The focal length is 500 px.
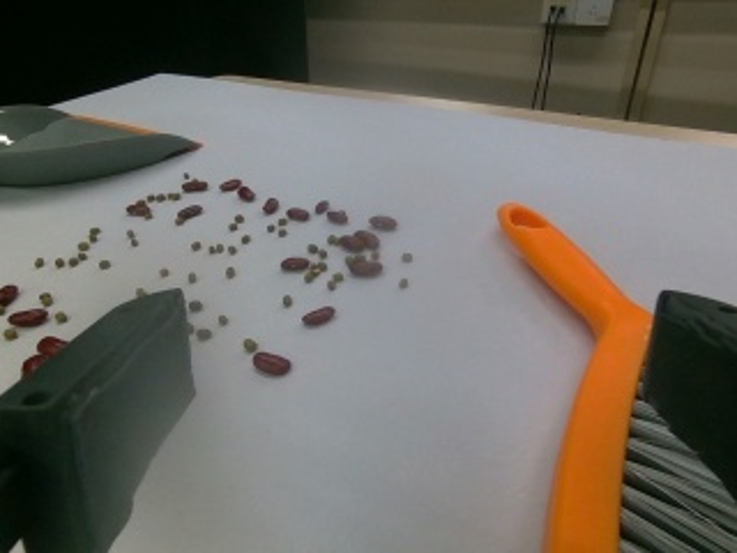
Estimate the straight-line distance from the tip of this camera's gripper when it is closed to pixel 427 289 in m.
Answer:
0.119

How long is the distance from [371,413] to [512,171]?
224 mm

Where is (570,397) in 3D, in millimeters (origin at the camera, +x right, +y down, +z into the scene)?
(70, 42, 173)

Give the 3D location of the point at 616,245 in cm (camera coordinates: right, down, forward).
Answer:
(12.6, -1.6, 25.3)

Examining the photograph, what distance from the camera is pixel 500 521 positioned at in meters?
0.138

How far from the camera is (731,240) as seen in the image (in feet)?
0.820

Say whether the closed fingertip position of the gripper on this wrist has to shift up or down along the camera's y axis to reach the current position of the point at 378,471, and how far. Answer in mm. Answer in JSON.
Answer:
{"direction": "down", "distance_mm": 51}

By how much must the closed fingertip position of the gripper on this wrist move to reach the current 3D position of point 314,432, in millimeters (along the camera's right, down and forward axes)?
(-27, 44, 54)

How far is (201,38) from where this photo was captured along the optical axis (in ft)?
4.403

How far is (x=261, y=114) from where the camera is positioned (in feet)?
1.563

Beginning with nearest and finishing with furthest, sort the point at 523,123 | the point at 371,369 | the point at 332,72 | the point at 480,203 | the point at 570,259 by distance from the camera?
the point at 371,369 < the point at 570,259 < the point at 480,203 < the point at 523,123 < the point at 332,72

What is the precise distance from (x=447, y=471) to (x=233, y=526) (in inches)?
2.54

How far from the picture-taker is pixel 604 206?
0.288 m

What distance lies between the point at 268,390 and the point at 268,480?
3.7cm

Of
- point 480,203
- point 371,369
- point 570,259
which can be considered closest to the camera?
point 371,369

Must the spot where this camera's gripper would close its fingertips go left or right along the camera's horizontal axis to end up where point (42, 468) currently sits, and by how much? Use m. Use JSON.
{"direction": "left", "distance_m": 0.048}

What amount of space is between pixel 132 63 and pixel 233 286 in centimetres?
124.0

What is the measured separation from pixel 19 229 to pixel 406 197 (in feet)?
0.781

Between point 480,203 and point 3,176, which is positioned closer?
point 480,203

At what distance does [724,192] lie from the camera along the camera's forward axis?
0.295m

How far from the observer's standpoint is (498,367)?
186 mm

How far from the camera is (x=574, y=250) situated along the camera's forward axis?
22.3 centimetres

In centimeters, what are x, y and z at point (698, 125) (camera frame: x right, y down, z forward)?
(84.4, -38.5, 126.4)

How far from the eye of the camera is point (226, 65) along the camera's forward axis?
1.378 meters

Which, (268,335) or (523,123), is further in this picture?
(523,123)

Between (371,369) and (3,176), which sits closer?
(371,369)

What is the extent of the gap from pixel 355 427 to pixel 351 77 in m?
1.695
